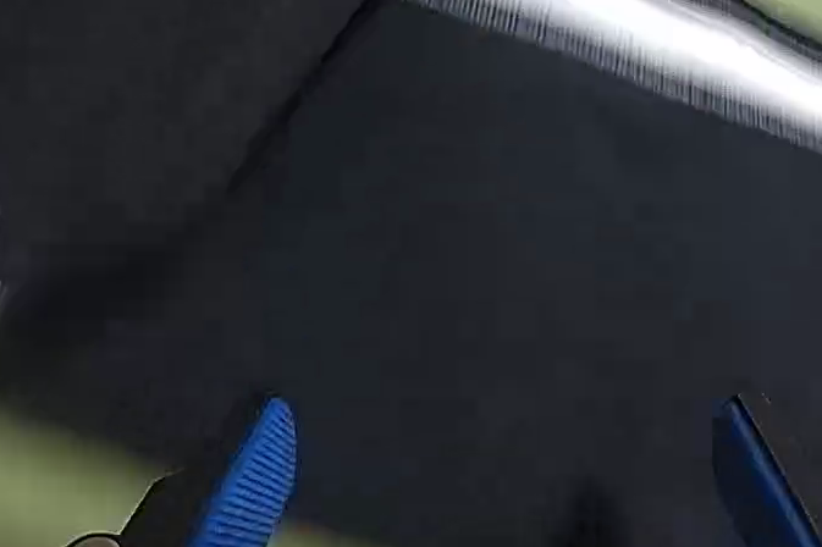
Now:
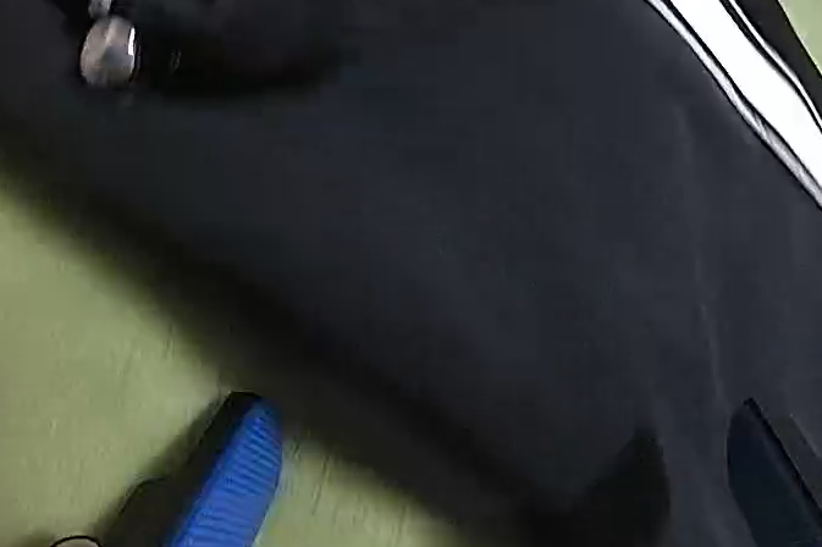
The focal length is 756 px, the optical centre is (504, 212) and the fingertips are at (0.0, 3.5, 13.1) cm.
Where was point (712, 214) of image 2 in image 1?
[654, 197]
